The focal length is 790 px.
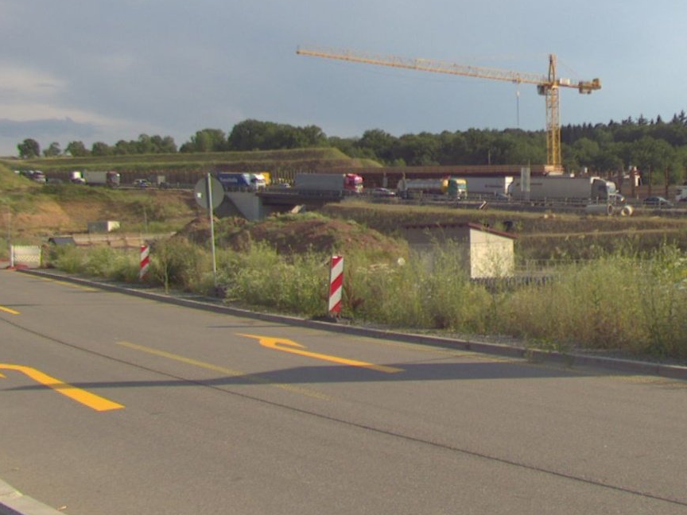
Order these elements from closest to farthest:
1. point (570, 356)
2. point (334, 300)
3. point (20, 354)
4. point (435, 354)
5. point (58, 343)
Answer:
point (570, 356) < point (435, 354) < point (20, 354) < point (58, 343) < point (334, 300)

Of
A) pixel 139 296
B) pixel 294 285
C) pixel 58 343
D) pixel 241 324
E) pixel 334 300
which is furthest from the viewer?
pixel 139 296

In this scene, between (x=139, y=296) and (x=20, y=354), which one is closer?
(x=20, y=354)

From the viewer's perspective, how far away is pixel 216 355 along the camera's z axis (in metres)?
11.3

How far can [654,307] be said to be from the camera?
9.75 metres

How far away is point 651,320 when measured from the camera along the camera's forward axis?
32.6 feet

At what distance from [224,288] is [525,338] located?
32.3 feet

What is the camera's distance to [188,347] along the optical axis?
39.8 ft

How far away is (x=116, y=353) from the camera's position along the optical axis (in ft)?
37.9

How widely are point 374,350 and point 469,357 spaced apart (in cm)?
147

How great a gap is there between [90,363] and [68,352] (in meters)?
1.45

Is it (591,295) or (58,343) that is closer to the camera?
(591,295)

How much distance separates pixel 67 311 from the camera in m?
18.9

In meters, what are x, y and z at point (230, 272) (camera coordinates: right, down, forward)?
(-2.72, 0.34, 20.06)

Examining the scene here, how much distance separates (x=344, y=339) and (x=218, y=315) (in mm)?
5277

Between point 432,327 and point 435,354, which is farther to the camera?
point 432,327

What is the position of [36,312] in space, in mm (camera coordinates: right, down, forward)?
(-6674, 1183, 18565)

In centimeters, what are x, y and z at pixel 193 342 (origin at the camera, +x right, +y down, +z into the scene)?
(-229, 128, 1282)

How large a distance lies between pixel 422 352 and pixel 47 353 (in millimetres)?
5285

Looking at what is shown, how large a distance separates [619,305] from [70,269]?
86.7 feet

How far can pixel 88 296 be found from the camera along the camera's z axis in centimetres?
2363

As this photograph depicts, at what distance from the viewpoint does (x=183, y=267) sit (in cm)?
2381

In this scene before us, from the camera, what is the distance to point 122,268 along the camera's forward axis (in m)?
29.2
